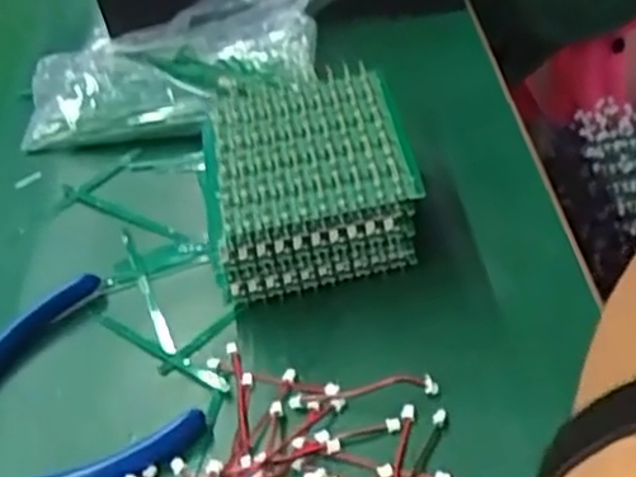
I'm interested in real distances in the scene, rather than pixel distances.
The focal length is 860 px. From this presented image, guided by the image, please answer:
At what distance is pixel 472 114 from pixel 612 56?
0.824 metres

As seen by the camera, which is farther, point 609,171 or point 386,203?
point 609,171

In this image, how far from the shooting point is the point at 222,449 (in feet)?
1.091

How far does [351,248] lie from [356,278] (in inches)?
0.72

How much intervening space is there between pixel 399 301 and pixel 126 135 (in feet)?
0.664

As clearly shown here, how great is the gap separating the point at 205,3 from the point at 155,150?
4.54 inches

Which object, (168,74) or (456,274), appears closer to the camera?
(456,274)

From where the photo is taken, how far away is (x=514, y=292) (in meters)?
0.366

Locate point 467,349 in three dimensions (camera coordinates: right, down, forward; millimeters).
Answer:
(61, 45, 351)

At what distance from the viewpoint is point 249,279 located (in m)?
0.357

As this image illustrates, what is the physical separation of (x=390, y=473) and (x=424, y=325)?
76mm

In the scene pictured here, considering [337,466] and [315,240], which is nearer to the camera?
[337,466]

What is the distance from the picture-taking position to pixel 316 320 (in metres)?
0.364

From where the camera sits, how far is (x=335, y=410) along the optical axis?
32.4 centimetres

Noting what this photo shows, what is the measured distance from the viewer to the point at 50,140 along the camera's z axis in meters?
0.490

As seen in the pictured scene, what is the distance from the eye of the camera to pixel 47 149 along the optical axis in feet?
1.610

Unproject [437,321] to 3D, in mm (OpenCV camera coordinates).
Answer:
(49, 34, 357)

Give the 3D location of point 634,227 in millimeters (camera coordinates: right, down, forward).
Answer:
(267, -9, 728)

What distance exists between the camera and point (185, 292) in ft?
1.272

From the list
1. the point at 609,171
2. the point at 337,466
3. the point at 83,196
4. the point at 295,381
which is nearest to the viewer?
the point at 337,466

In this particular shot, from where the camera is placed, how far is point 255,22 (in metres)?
0.533

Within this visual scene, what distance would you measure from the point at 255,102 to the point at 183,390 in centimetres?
13.3

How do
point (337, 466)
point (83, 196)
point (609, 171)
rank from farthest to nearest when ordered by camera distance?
1. point (609, 171)
2. point (83, 196)
3. point (337, 466)
